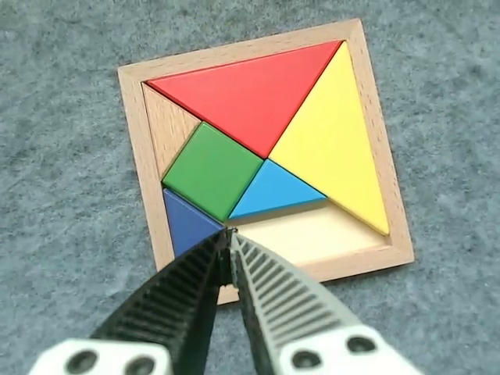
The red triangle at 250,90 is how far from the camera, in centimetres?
17.0 centimetres

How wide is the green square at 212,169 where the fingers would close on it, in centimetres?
3.6 centimetres

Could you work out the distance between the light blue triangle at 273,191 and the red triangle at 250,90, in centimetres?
5.0 centimetres

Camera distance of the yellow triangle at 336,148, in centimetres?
16.8 centimetres

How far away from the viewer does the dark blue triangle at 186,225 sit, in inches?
6.6 inches

